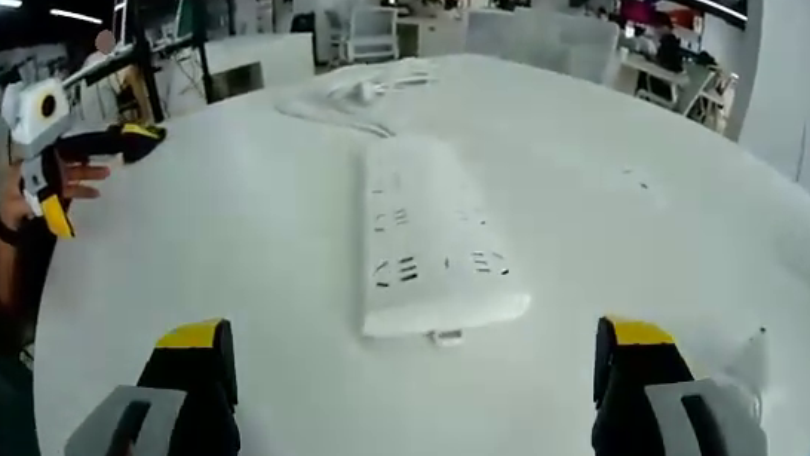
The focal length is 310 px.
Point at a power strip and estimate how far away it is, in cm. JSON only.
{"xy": [441, 279], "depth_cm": 15.8}
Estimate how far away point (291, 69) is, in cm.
194.5
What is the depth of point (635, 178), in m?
0.305
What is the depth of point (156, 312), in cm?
15.0
